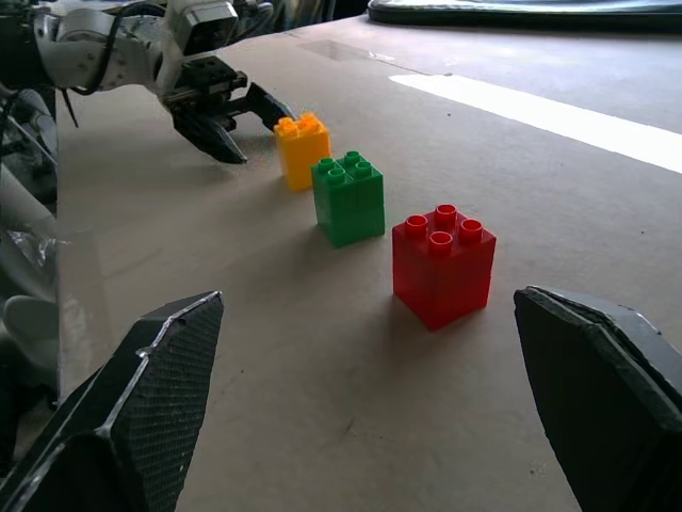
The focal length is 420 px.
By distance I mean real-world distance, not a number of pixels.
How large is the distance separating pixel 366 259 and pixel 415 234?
56mm

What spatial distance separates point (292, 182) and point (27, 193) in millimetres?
862

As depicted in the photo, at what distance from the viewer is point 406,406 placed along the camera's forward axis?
15.3cm

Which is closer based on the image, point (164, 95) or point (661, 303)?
point (661, 303)

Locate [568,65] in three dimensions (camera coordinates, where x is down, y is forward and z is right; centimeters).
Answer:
(-19.5, 42.7, 24.1)

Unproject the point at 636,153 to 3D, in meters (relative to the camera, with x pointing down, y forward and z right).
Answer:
(-0.068, 0.273, 0.199)

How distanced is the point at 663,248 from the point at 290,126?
216mm

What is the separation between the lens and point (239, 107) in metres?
0.368

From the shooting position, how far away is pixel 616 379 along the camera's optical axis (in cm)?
6.3

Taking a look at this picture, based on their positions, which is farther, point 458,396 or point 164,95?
point 164,95

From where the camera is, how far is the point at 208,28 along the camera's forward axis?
1.002 feet

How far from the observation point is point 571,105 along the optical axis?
1.137 feet

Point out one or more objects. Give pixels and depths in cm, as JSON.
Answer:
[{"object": "red cube", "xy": [442, 268], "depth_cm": 16.3}]

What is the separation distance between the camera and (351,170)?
0.748ft

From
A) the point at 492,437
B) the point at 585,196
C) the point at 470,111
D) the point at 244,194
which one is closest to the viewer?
the point at 492,437

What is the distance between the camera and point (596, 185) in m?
0.250

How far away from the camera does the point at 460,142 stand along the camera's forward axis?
31.6 cm

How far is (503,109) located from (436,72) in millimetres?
130
